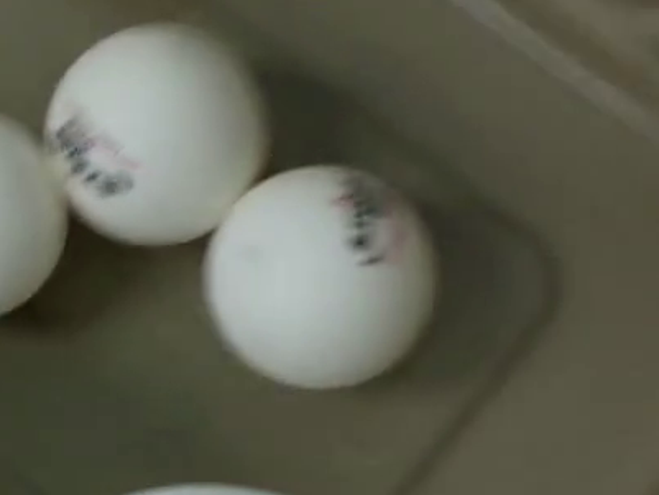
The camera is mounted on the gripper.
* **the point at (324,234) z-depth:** 26.5cm
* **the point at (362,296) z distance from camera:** 26.4cm
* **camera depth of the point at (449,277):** 29.9cm
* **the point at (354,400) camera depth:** 29.4cm
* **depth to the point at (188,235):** 27.6cm
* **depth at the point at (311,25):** 31.2cm
